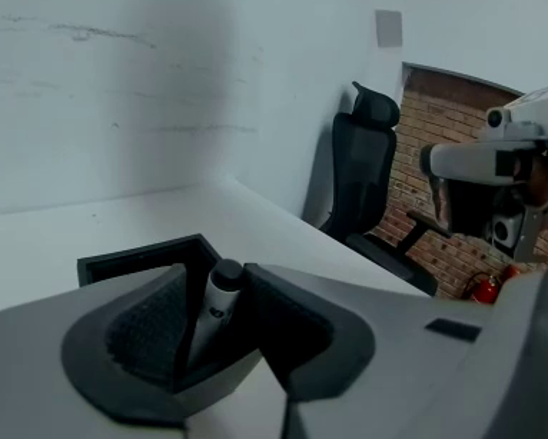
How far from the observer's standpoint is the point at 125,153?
0.297 metres

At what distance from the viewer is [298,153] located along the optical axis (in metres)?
0.780

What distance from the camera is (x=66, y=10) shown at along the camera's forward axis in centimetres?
10.6

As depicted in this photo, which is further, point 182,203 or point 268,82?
point 268,82

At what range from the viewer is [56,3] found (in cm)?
9.0

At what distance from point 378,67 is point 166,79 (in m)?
1.375

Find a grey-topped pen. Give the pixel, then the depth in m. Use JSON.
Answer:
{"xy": [221, 302], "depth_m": 0.102}

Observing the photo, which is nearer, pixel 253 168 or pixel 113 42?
pixel 113 42

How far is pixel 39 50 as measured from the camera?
112 mm

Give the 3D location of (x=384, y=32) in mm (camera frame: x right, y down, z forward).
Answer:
(727, -1009, 953)

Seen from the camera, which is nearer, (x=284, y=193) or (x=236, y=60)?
(x=236, y=60)

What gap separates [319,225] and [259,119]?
0.960 m

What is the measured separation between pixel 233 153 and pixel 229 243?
10.52 inches

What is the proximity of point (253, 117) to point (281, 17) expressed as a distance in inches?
10.95

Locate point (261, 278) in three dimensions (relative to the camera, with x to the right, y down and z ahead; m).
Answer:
(-0.005, 0.026, 0.098)

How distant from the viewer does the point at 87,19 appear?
0.136 metres

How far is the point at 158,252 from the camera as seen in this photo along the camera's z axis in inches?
4.89

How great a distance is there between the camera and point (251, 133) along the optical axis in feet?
1.726
